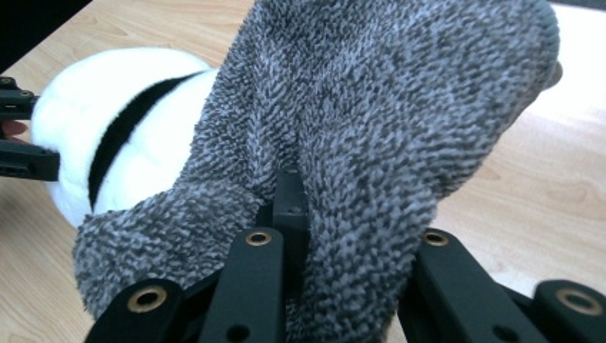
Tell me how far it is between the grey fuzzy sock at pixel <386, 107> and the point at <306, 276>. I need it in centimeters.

4.6

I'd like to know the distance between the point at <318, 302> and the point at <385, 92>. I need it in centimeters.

5.3

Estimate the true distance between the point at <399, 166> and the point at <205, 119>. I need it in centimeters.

7.3

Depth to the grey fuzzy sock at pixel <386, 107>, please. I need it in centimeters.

7.5

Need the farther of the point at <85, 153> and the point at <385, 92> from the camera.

point at <85, 153>

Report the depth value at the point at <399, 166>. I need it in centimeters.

6.9

